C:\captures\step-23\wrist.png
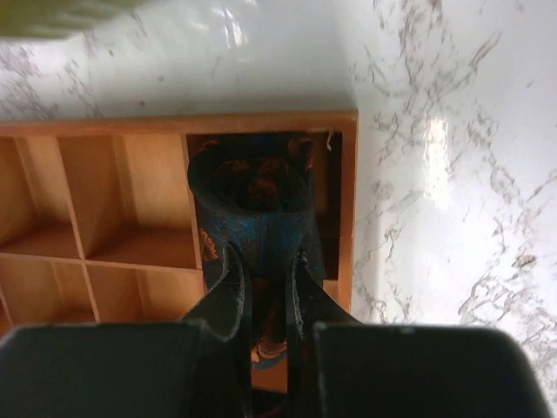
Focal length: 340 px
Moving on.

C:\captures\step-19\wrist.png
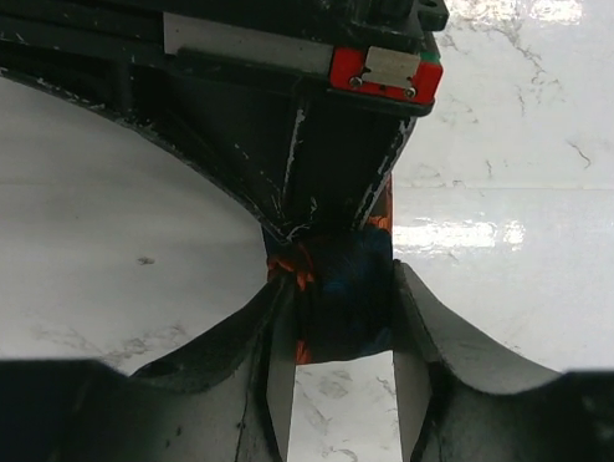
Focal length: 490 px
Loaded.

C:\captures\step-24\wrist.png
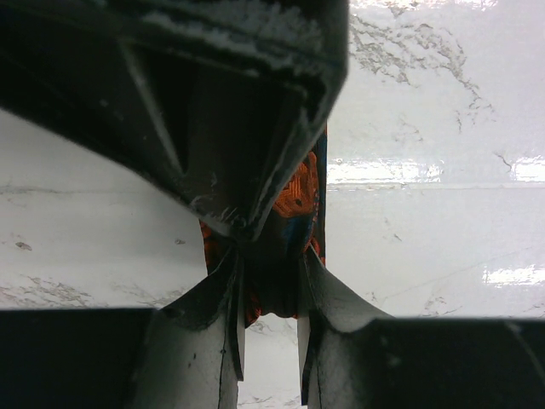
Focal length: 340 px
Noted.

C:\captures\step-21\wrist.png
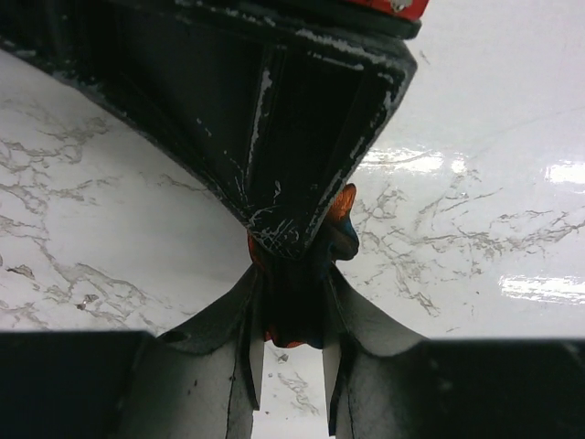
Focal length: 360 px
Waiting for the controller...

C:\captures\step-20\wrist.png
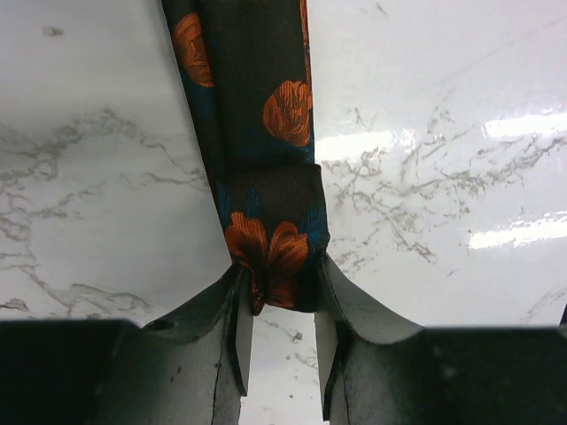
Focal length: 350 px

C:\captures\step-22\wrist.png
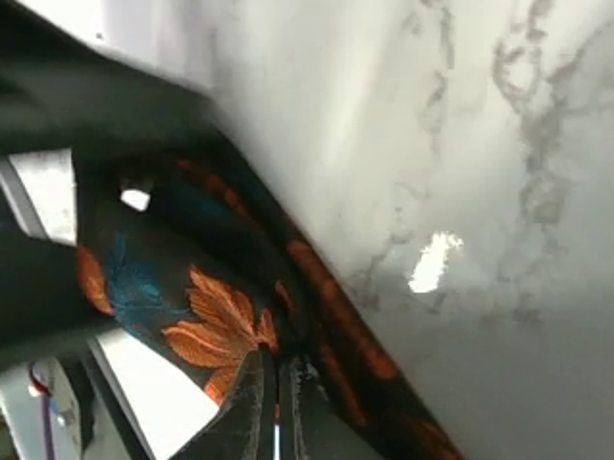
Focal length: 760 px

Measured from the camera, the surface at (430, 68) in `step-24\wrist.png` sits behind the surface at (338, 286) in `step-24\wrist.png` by 0.048m.
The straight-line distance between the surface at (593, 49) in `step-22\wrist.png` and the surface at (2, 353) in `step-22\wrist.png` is 0.133m.
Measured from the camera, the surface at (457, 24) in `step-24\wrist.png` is 0.135m away.
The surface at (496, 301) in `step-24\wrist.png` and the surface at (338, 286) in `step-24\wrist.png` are 0.148m apart.
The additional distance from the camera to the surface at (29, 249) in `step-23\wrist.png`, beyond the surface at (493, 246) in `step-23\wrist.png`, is 0.036m.
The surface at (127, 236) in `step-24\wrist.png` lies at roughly 0.168m from the camera.
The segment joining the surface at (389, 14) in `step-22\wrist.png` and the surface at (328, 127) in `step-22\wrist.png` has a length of 0.027m.
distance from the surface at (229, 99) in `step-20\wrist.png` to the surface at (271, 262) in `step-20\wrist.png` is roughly 0.058m
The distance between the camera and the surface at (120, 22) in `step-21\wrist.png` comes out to 0.063m.
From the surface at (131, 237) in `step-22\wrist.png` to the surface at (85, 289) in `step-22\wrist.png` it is 0.021m.
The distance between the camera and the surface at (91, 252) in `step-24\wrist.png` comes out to 0.171m.
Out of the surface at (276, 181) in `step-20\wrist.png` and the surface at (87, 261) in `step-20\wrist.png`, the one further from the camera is the surface at (87, 261) in `step-20\wrist.png`.
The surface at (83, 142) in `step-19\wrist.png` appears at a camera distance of 0.165m.
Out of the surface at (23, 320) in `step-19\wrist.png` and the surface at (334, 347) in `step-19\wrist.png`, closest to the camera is the surface at (334, 347) in `step-19\wrist.png`.
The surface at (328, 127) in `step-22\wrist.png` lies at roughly 0.135m from the camera.
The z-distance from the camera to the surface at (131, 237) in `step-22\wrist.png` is 0.160m.
